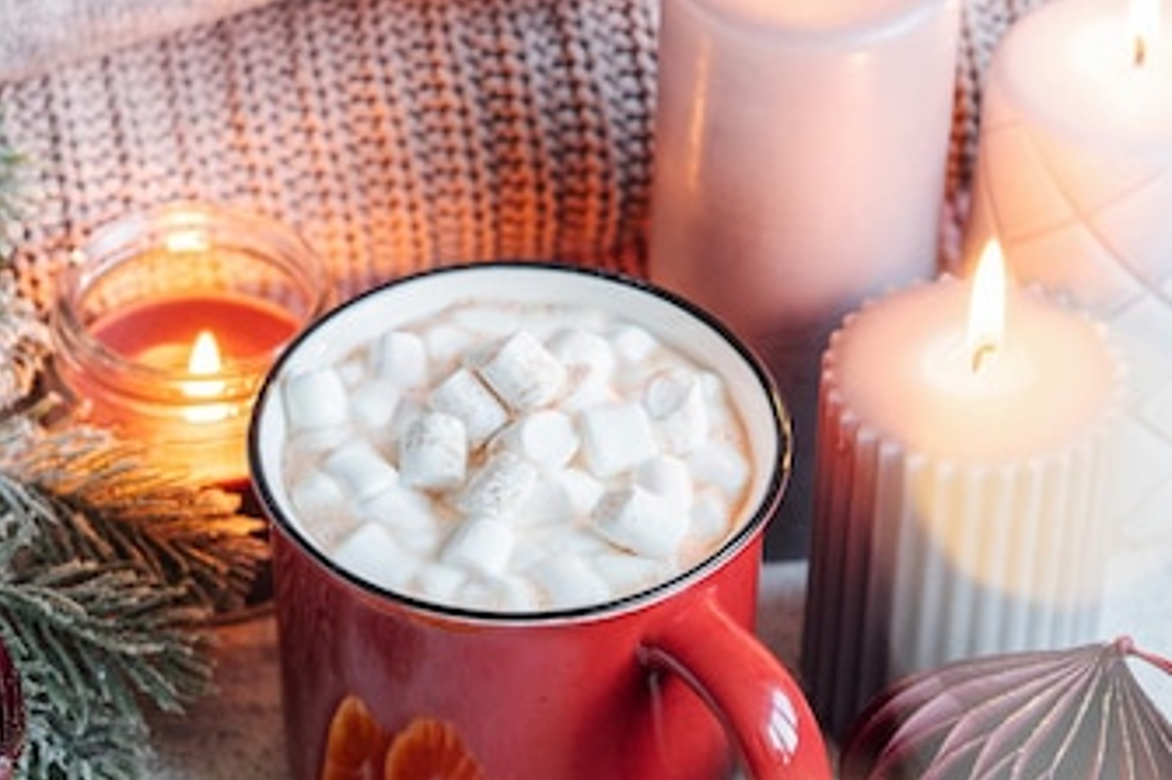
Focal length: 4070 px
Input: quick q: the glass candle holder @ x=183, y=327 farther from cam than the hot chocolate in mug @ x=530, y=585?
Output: Yes.
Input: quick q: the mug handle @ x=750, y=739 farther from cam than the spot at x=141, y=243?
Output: No.
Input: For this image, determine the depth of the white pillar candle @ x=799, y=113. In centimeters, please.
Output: 71.7 cm or so.
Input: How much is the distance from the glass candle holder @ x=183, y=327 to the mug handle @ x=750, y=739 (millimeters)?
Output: It comes to 172 mm.
